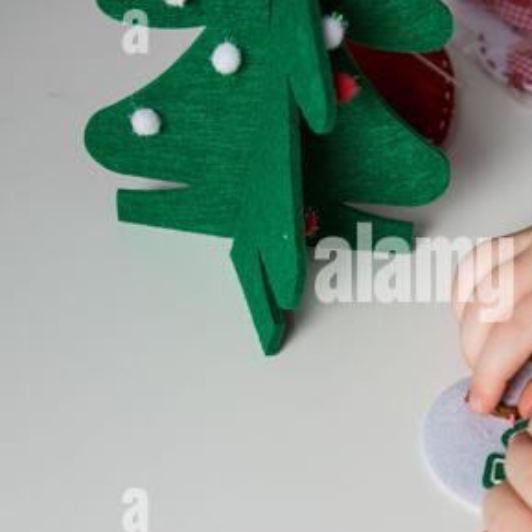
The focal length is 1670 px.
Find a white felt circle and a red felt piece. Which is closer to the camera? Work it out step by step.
White felt circle: at (485, 435), depth ≈ 74.0 cm
Red felt piece: at (413, 87), depth ≈ 83.2 cm
Compare the depths: 74.0 < 83.2
Closer to the camera: white felt circle
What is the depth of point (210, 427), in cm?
74.2
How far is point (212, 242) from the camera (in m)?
0.802
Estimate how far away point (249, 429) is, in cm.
74.2
